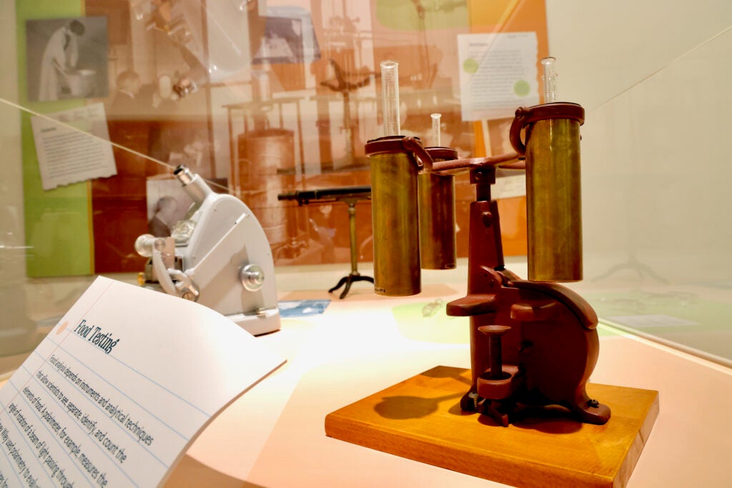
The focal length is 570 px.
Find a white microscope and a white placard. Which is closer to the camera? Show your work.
White microscope: at (215, 258), depth ≈ 97.4 cm
White placard: at (497, 73), depth ≈ 166.3 cm
Depths: 97.4 < 166.3
Closer: white microscope
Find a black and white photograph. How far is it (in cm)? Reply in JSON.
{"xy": [66, 58], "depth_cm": 154.6}
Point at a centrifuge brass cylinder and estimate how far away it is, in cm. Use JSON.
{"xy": [553, 201], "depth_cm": 47.0}
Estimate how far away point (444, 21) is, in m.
1.658
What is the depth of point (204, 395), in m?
0.344
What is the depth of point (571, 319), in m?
0.509
